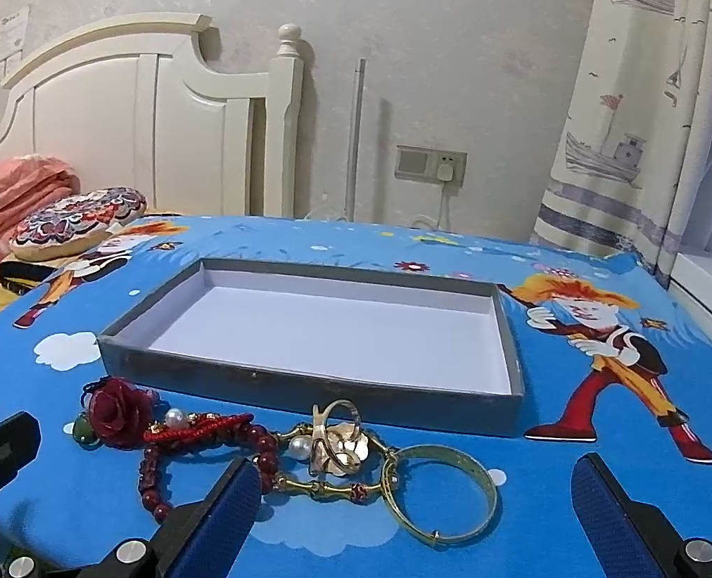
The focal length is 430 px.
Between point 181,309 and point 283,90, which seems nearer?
point 181,309

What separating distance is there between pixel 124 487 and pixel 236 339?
16.0 centimetres

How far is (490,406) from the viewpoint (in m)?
0.234

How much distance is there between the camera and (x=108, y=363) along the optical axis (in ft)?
0.917

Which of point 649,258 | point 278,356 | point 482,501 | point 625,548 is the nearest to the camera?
point 625,548

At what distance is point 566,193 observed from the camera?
2.473 feet

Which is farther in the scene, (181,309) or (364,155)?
(364,155)

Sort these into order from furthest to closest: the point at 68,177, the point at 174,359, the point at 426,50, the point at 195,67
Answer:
the point at 68,177 → the point at 195,67 → the point at 426,50 → the point at 174,359

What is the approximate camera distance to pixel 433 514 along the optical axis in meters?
0.191

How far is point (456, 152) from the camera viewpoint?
1040 millimetres

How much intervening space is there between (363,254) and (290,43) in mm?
747

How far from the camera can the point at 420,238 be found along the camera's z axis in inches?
23.82

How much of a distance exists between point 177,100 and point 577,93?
1009mm

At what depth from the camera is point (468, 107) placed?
0.993 m

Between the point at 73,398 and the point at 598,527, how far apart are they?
323 mm

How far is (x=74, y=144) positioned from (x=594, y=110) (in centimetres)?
148.6

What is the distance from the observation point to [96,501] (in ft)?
0.603

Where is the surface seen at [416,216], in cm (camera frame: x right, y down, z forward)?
(15.5, -19.0, 112.0)

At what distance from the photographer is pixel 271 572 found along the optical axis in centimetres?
15.9

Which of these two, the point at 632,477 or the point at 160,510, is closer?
the point at 160,510

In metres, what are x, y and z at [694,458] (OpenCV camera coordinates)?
(0.227, 0.109, 0.212)

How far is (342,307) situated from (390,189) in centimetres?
77.5

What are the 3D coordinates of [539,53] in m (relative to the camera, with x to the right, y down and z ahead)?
(0.425, -0.605, 0.900)
